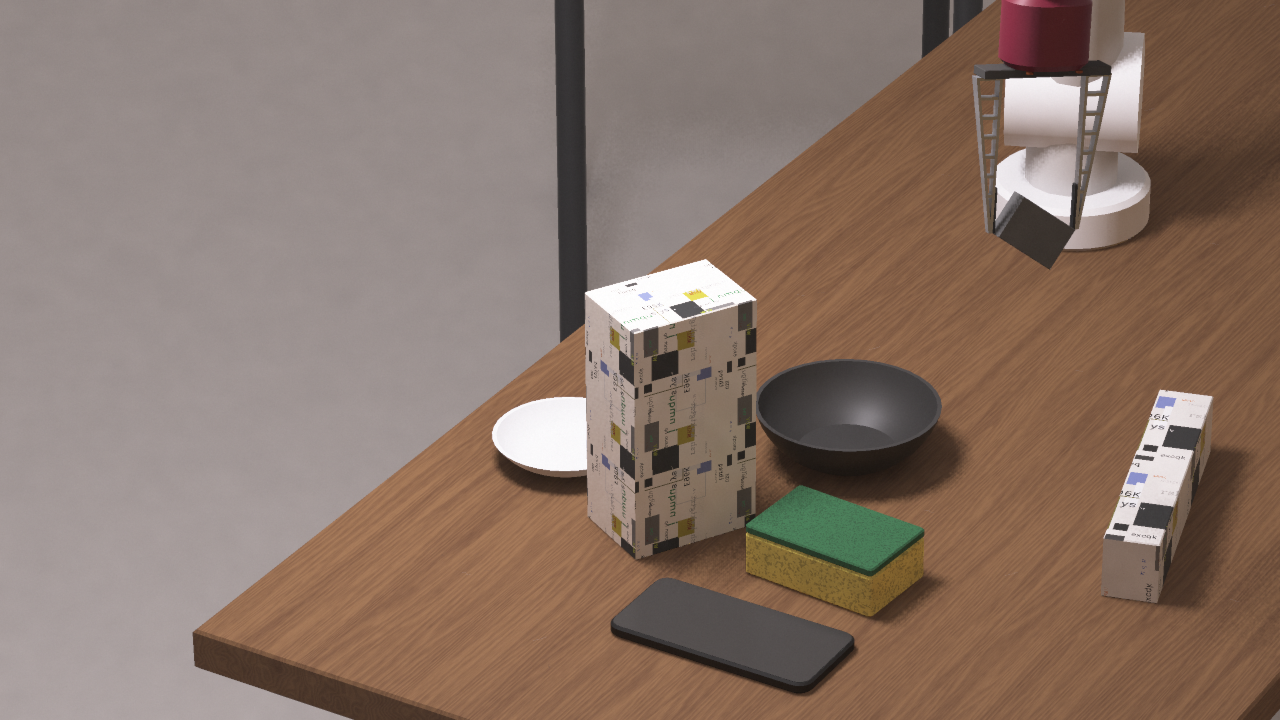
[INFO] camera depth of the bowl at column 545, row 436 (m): 3.34
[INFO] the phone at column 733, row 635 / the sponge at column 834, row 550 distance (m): 0.09
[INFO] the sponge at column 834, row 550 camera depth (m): 3.14
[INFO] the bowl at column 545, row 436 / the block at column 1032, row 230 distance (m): 0.43
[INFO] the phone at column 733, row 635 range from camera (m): 3.11
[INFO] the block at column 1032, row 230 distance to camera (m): 3.08
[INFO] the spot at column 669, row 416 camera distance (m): 3.17
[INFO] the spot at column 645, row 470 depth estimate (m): 3.18
